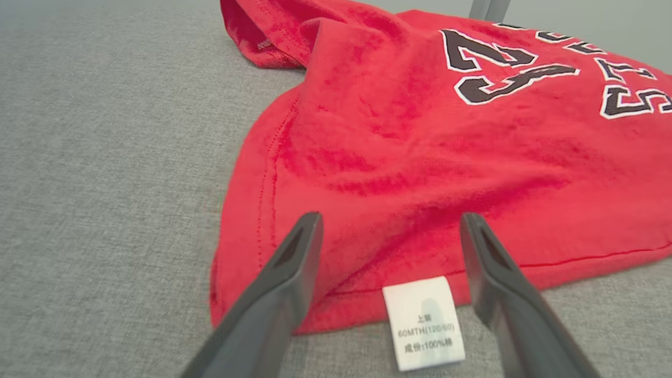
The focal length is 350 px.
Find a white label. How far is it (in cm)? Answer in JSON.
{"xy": [423, 325], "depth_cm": 12.6}
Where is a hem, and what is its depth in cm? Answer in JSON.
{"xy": [352, 308], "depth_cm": 13.2}
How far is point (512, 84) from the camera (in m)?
0.22
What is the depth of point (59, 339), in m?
0.11
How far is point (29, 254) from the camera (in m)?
0.13
